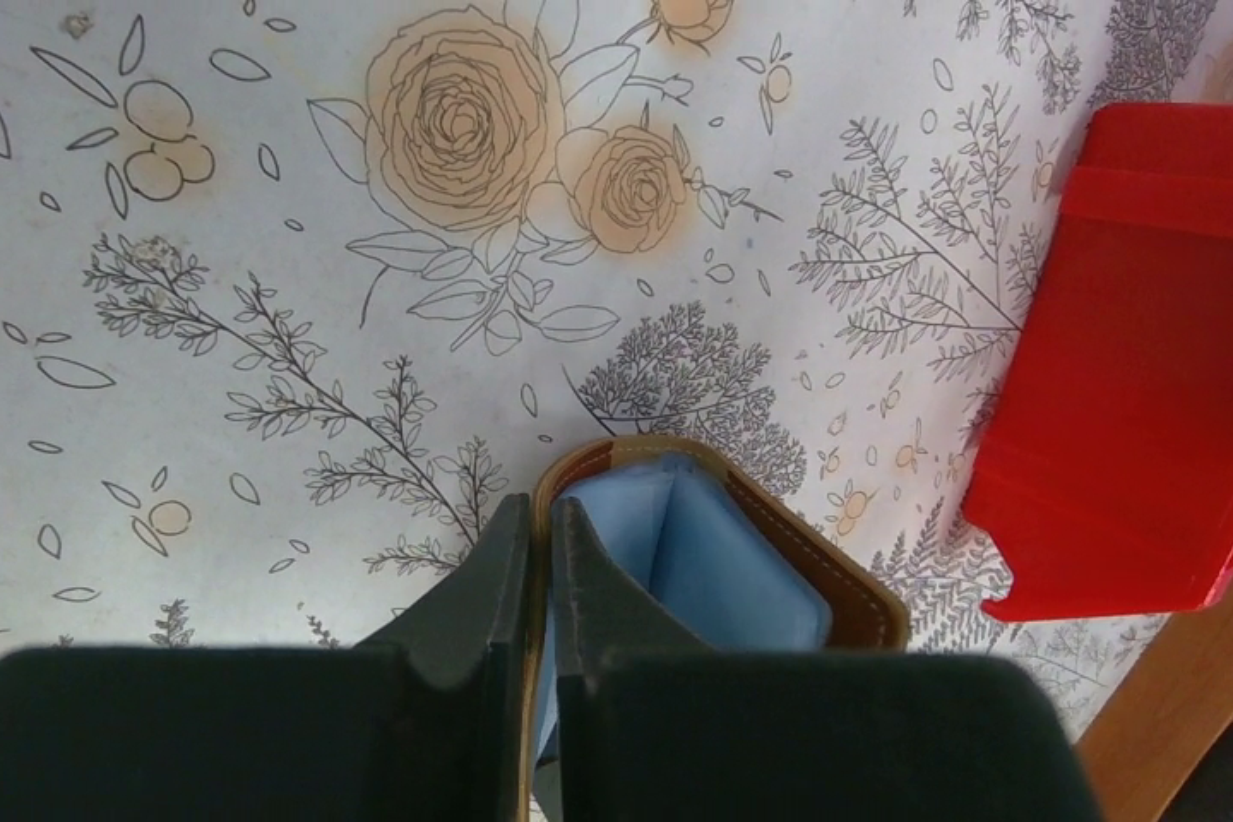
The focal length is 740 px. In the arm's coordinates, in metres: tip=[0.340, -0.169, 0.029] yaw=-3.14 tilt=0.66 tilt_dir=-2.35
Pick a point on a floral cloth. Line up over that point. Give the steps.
Floral cloth: at (276, 261)
Where the gripper would land: (494, 462)
Offset right in the image ~ -0.041 m
Offset up in the image ~ 0.050 m
Image right, in the arm's axes = (cos(yaw), sin(yaw)) = (cos(-3.14), sin(-3.14)) = (-1.000, -0.002)
Image up, in the arm's axes = (-sin(yaw), cos(yaw)) = (0.002, -1.000)
Move = offset right * image right + offset up * image up = -0.041 * (-1.000, -0.002) + 0.050 * (0.002, -1.000) = (0.041, -0.050) m
Target = tip + move = (0.340, -0.169) + (0.041, -0.050) = (0.381, -0.219) m
Length of the move = sqrt(0.041**2 + (-0.050)**2) = 0.065 m
Already lined up (within 0.02 m)? 0.065 >= 0.02, so no
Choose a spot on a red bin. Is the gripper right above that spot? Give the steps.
Red bin: at (1124, 483)
Where the gripper would land: (494, 462)
Offset right in the image ~ 0.184 m
Offset up in the image ~ -0.029 m
Image right, in the arm's axes = (cos(yaw), sin(yaw)) = (cos(-3.14), sin(-3.14)) = (-1.000, -0.002)
Image up, in the arm's axes = (-sin(yaw), cos(yaw)) = (0.002, -1.000)
Move = offset right * image right + offset up * image up = 0.184 * (-1.000, -0.002) + (-0.029) * (0.002, -1.000) = (-0.184, 0.029) m
Target = tip + move = (0.340, -0.169) + (-0.184, 0.029) = (0.156, -0.140) m
Length of the move = sqrt((-0.184)**2 + 0.029**2) = 0.186 m
Lined up (within 0.02 m)? 0.186 >= 0.02, so no
